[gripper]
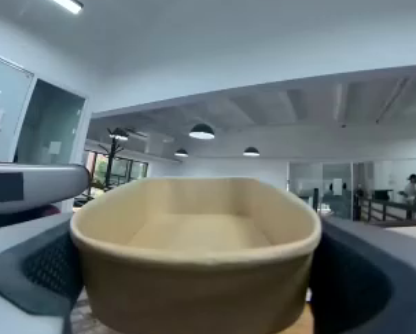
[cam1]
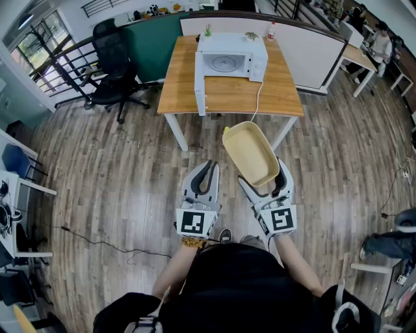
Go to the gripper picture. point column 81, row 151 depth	3.17 m.
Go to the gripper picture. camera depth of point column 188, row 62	2.31 m.
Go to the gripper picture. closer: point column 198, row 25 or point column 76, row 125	Point column 198, row 25.
